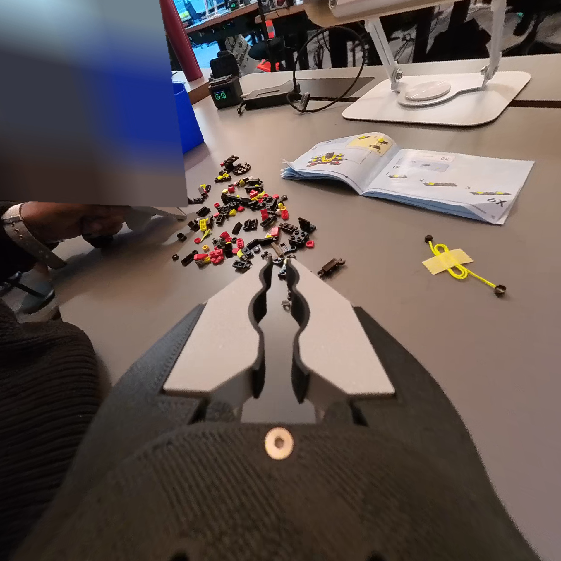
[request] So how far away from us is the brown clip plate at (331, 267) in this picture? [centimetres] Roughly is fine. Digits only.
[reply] 22
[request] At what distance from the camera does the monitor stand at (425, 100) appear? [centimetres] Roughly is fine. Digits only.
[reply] 36
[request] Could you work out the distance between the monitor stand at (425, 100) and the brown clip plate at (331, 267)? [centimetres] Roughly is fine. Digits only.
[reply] 35
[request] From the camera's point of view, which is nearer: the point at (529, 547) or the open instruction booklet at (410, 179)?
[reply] point at (529, 547)
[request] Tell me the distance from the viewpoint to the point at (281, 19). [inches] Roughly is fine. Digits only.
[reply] 68
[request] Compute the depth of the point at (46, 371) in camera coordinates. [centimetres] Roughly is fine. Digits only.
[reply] 19
